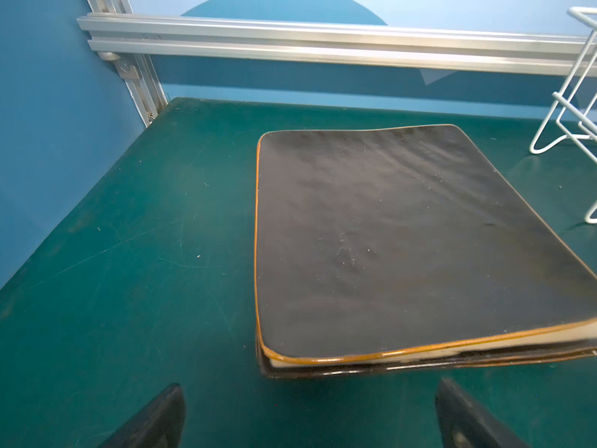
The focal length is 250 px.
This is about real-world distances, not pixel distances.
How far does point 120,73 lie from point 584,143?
0.594 meters

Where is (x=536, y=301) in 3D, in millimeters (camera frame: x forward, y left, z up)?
(133, -135, -41)

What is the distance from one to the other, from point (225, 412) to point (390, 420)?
0.093 m

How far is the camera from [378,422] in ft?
0.422

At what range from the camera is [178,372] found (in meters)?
0.147

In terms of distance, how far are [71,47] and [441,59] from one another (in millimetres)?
425

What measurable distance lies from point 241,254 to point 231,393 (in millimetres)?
93

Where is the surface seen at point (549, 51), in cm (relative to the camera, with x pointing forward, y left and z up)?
(27.3, -26.5, 16.9)

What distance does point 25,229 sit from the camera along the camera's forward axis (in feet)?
0.853

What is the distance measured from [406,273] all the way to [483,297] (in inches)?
1.72

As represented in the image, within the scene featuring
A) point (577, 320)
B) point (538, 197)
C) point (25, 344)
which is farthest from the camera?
point (538, 197)

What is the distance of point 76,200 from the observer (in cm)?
30.8

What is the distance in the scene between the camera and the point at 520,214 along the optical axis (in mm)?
173

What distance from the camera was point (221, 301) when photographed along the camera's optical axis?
0.176m

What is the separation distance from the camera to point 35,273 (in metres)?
0.198

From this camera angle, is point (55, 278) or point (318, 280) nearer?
point (318, 280)

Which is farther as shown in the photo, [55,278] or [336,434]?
[55,278]

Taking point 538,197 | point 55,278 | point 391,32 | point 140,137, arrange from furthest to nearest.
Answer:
point 140,137
point 391,32
point 538,197
point 55,278

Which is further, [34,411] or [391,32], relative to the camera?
[391,32]

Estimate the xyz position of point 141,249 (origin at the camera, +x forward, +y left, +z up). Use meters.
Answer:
(0.209, 0.128, -0.021)

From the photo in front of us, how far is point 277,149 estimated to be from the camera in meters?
0.227

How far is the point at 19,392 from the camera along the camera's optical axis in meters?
0.144

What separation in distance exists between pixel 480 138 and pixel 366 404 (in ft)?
1.049
